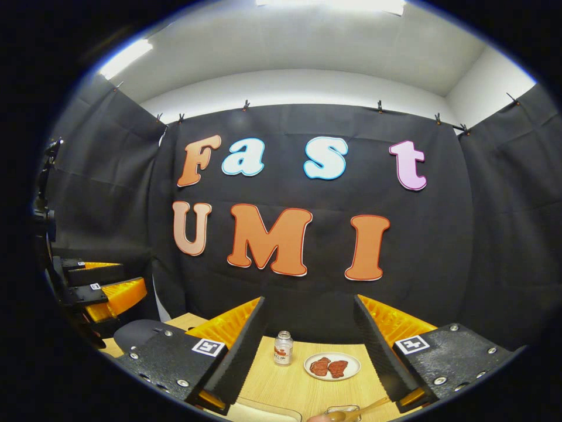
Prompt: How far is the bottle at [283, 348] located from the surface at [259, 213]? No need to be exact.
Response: Best guess: 60 cm.

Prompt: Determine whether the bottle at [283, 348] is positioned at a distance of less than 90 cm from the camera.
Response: Yes.

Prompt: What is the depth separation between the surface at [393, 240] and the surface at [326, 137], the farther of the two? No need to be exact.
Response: by 16 cm

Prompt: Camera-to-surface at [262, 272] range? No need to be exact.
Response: Around 76 cm.

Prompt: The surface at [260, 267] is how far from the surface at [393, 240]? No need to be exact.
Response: They're about 57 cm apart.

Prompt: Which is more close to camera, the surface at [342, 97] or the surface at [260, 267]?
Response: I'd say the surface at [260, 267].

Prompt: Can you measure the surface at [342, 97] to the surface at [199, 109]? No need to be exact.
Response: It comes to 110 cm.

